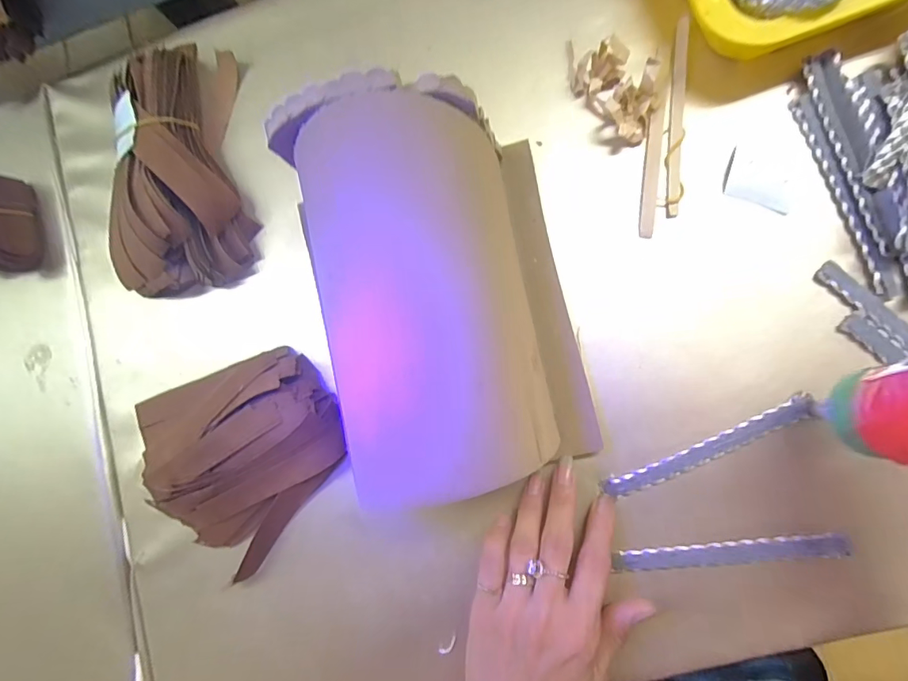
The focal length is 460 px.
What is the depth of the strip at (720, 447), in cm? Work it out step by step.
Edges: (603, 493), (816, 401)
True span: about 14.1 cm
Span in the image = sqrt((816 - 603)^2 + (493 - 401)^2) = 232 px
Depth = focal length * true span / span in the image = 460 * 14.1 / 232 = 28.0 cm
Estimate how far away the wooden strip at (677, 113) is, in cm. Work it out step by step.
Edges: (683, 11), (674, 217)
True span: about 13.5 cm
Span in the image = sqrt((683 - 674)^2 + (217 - 11)^2) = 206 px
Depth = focal length * true span / span in the image = 460 * 13.5 / 206 = 30.1 cm
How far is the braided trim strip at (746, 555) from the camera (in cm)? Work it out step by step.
Edges: (611, 561), (850, 543)
True span: about 14.2 cm
Span in the image = sqrt((850 - 611)^2 + (561 - 543)^2) = 240 px
Depth = focal length * true span / span in the image = 460 * 14.2 / 240 = 27.2 cm
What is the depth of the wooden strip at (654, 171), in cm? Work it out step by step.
Edges: (660, 91), (644, 238)
True span: about 9.6 cm
Span in the image = sqrt((660 - 644)^2 + (238 - 91)^2) = 148 px
Depth = focal length * true span / span in the image = 460 * 9.6 / 148 = 29.8 cm
